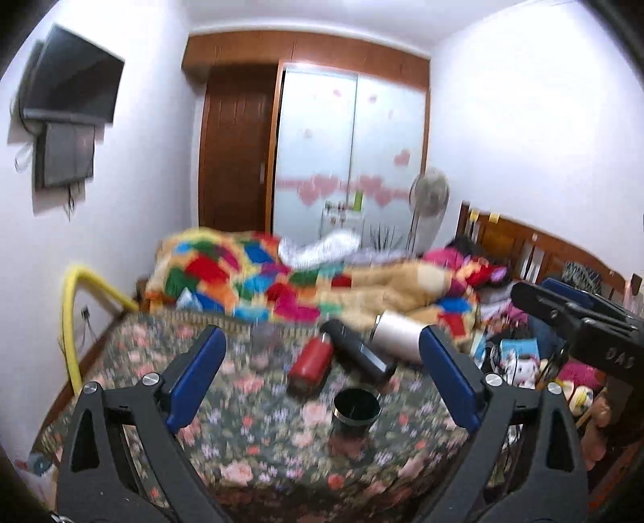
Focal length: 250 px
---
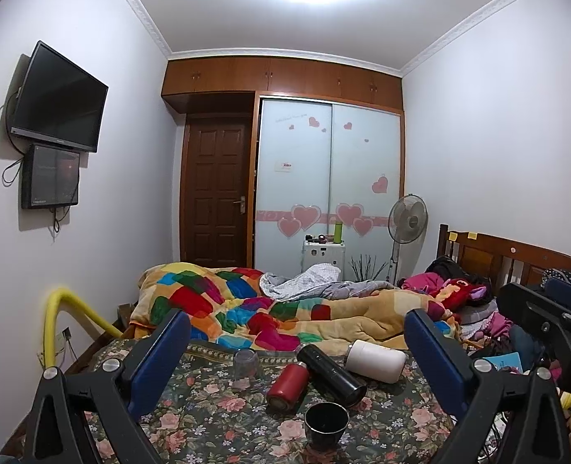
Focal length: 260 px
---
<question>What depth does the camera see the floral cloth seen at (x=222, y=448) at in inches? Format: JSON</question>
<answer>{"result_in": 12.4}</answer>
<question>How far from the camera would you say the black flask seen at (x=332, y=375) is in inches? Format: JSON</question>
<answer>{"result_in": 18.4}</answer>
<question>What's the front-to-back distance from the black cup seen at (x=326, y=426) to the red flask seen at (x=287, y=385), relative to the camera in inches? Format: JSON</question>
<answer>{"result_in": 3.7}</answer>
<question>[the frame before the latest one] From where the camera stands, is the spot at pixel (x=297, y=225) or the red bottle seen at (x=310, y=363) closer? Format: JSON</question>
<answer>{"result": "red bottle seen at (x=310, y=363)"}</answer>
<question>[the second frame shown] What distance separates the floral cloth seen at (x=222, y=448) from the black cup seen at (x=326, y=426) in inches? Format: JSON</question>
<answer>{"result_in": 7.5}</answer>
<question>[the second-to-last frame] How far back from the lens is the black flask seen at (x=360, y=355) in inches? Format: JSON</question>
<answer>{"result_in": 17.5}</answer>
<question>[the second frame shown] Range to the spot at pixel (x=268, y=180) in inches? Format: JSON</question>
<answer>{"result_in": 92.8}</answer>
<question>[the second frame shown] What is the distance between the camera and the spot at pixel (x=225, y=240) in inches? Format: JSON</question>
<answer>{"result_in": 116.9}</answer>
